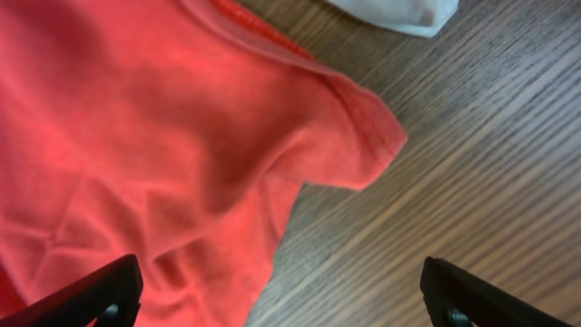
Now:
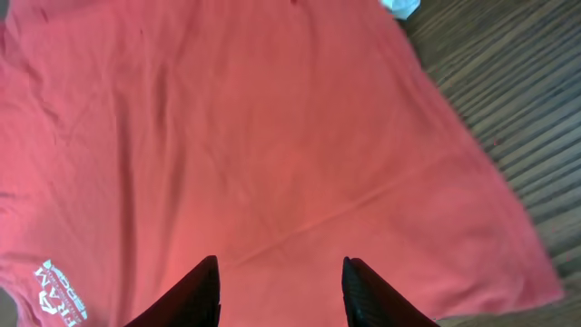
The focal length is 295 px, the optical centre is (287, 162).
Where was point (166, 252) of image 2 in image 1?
out of view
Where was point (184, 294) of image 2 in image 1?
on the gripper
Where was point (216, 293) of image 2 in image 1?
on the gripper
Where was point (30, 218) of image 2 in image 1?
out of view
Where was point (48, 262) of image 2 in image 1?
out of view
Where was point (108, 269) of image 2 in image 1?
out of view
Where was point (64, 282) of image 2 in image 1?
out of view
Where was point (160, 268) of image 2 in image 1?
out of view
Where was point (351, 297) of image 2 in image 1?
on the gripper
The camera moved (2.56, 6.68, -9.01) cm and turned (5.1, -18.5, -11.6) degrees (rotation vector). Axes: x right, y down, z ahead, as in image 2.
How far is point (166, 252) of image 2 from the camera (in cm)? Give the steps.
Match in image 1: out of view, so can't triangulate
Estimated depth ≈ 30.7 cm
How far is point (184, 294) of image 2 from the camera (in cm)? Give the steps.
Match in image 1: it moves with the camera, so can't triangulate
Estimated depth ≈ 6.6 cm
